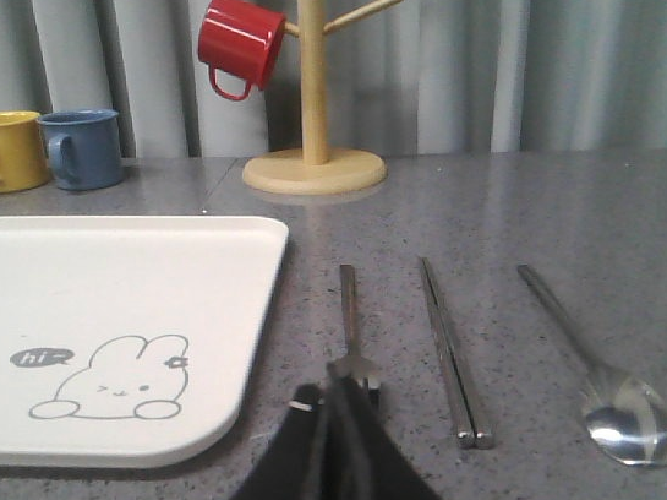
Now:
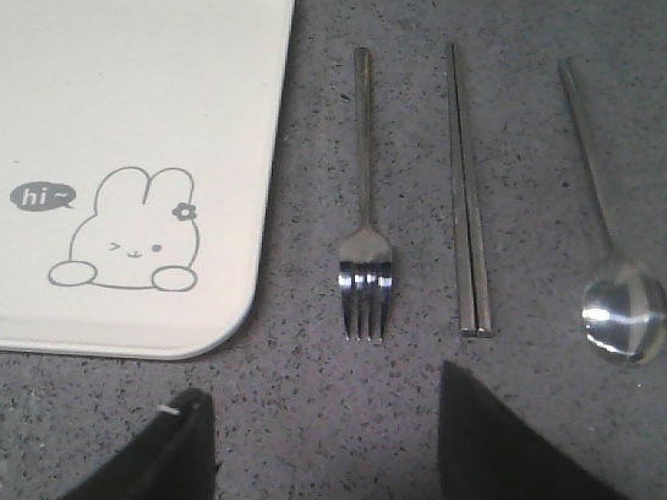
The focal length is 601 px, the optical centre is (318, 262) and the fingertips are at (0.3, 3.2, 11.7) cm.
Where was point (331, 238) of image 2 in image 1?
[319, 377]
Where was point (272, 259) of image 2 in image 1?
[259, 394]
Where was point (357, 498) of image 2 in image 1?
out of view
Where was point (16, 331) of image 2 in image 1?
out of view
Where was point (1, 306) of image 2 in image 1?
out of view
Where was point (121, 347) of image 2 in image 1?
[90, 463]
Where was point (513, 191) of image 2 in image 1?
[494, 343]
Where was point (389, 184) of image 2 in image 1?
[375, 341]
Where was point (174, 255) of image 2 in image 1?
[160, 392]
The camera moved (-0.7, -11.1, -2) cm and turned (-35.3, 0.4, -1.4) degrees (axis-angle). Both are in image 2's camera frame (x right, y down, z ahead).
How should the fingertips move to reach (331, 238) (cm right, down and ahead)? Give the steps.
Match in image 1: (319, 377)
Lens distortion: small
With the camera's turn undone = (319, 377) rotated by (35.3, -0.4, 1.4) degrees = (316, -12)
Disparity in y = -12 - 238 = -250 px
Pixels from centre = -12 - 262 = -274 px
Depth = (focal length * move down - pixels from centre * move ahead) / disparity = (601 * (-11.1) - (-274) * (-2)) / (-250) = (-6671.1 - 548) / (-250) = -7219.1 / (-250) = 28.9 cm
Right of the camera = (x - centre x) * depth / focal length = (331 - 318) * 28.9 / 601 = 0.6 cm
Down from the camera = (y - centre y) * depth / focal length = (238 - 262) * 28.9 / 601 = -1.2 cm
Offset = (right, down, depth) - fingertips = (0.6, -1.2, 28.9) - (0.3, 3.2, 11.7) = (0.3, -4.4, 17.2) cm
Between the fingers? no
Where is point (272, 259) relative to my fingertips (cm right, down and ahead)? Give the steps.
Match in image 1: (259, 394)
Lens distortion: small
With the camera's turn undone = (259, 394) rotated by (35.3, -0.4, 1.4) degrees = (252, 6)
Disparity in y = 6 - 259 = -253 px
Pixels from centre = 6 - 262 = -256 px
Depth = (focal length * move down - pixels from centre * move ahead) / disparity = (601 * (-11.1) - (-256) * (-2)) / (-253) = (-6671.1 - 512) / (-253) = -7183.1 / (-253) = 28.4 cm
Right of the camera = (x - centre x) * depth / focal length = (272 - 318) * 28.4 / 601 = -2.2 cm
Down from the camera = (y - centre y) * depth / focal length = (259 - 262) * 28.4 / 601 = -0.1 cm
Offset = (right, down, depth) - fingertips = (-2.2, -0.1, 28.4) - (0.3, 3.2, 11.7) = (-2.5, -3.3, 16.7) cm
Between the fingers? no
